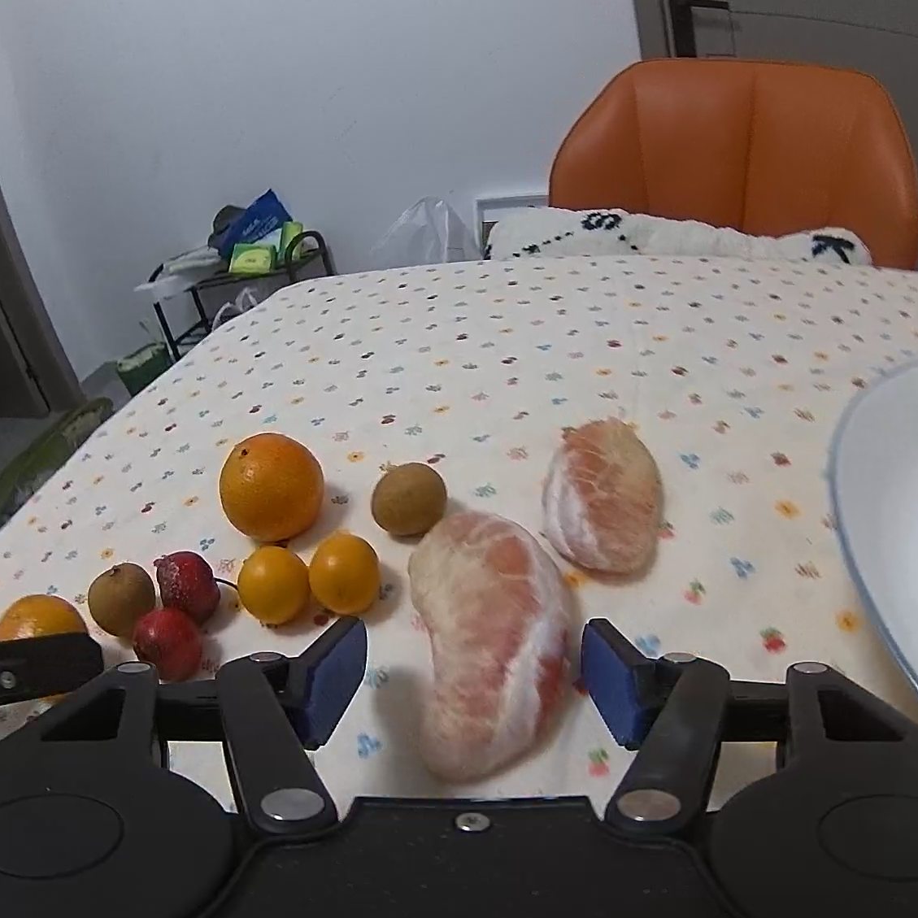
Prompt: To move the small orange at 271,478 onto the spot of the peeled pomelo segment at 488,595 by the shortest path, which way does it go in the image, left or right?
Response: right

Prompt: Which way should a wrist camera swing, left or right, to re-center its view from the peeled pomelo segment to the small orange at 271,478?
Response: left

